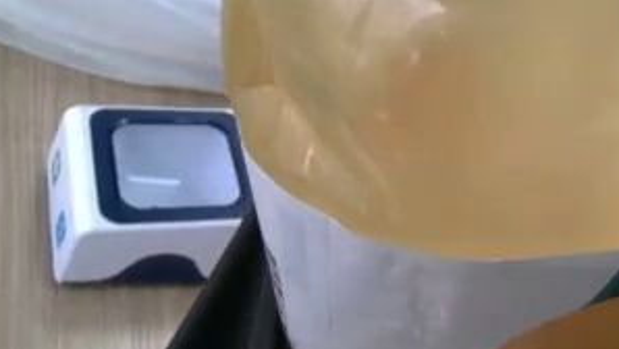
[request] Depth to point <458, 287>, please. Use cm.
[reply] 6.7 centimetres
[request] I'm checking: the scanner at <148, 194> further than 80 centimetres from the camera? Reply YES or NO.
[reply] NO
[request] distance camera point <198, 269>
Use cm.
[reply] 41.6 centimetres
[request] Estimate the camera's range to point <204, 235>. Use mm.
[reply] 392 millimetres
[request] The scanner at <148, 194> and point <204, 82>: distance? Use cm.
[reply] 16.5 centimetres
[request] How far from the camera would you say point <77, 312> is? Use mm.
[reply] 390 millimetres
